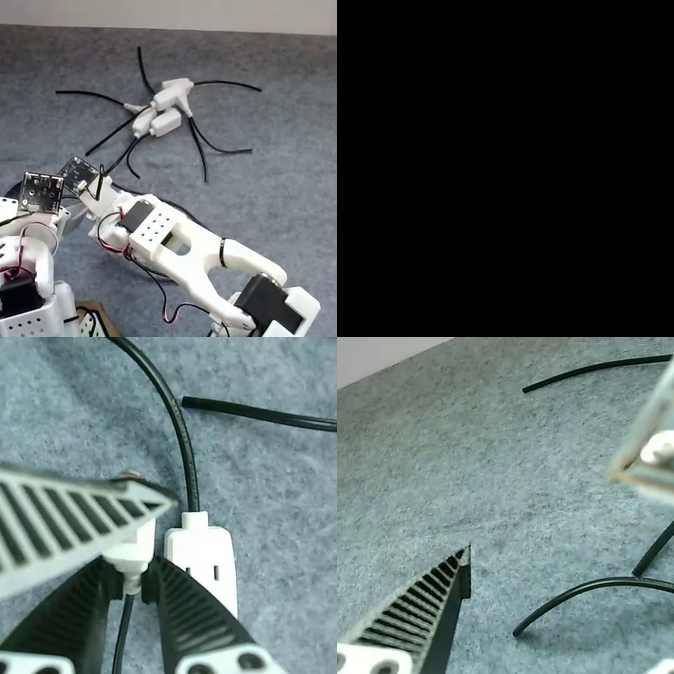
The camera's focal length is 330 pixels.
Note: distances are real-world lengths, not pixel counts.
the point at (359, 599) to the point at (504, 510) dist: 13.1 cm
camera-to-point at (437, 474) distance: 28.9 cm
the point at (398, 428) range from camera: 34.9 cm
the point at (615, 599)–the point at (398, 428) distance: 27.3 cm
